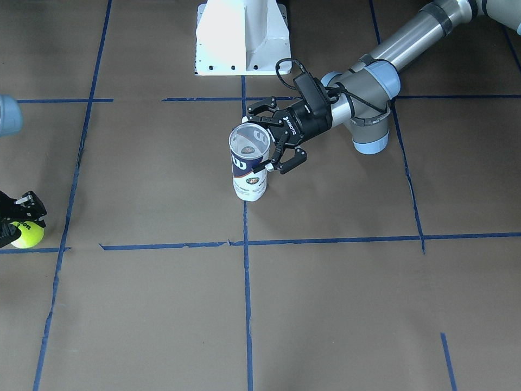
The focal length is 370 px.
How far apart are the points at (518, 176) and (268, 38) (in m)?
0.749
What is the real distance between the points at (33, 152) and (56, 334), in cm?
44.0
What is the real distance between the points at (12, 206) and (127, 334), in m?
0.325
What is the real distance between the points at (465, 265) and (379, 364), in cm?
29.9
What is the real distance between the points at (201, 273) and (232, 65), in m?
0.565
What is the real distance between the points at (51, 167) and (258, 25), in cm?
62.2
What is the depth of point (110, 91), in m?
0.982
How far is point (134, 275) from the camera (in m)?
0.794
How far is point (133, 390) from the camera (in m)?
0.710
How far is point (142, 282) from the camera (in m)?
0.790
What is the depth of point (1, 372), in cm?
71.1
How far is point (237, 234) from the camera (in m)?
0.844
